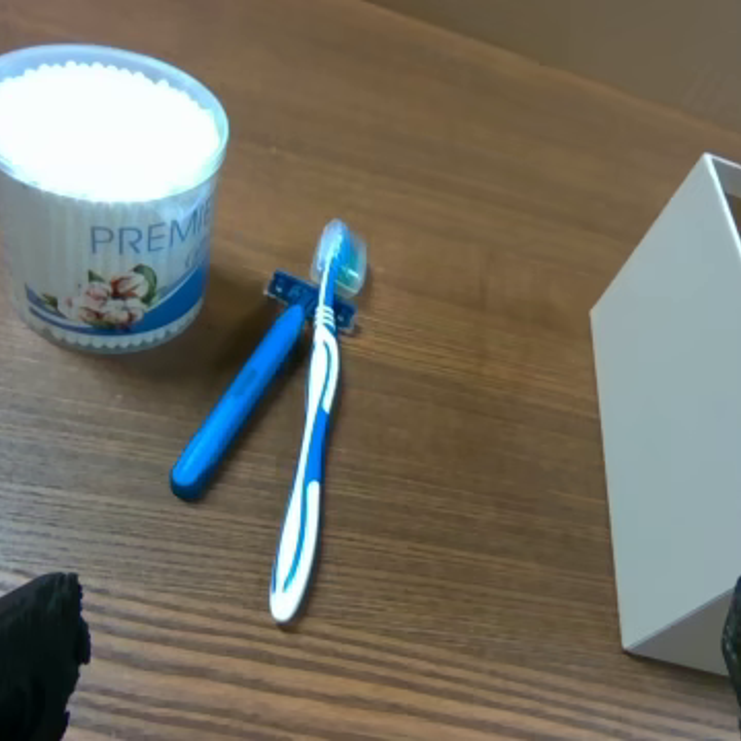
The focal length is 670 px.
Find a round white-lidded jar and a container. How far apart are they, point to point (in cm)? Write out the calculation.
Round white-lidded jar: pixel (99, 130), depth ≈ 22.0 cm
Container: pixel (108, 258), depth ≈ 22.1 cm
Gap in the image plane ≈ 4.2 cm
Depth gap = 22.1 − 22.0 = 0.1 cm
Total distance = √(gap in the image plane² + depth gap²) = √(4.2² + 0.1²) = 4.2 cm
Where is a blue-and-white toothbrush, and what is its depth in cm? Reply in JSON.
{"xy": [340, 254], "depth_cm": 30.6}
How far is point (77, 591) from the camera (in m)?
0.097
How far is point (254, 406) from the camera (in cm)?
25.3
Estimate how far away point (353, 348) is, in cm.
29.8
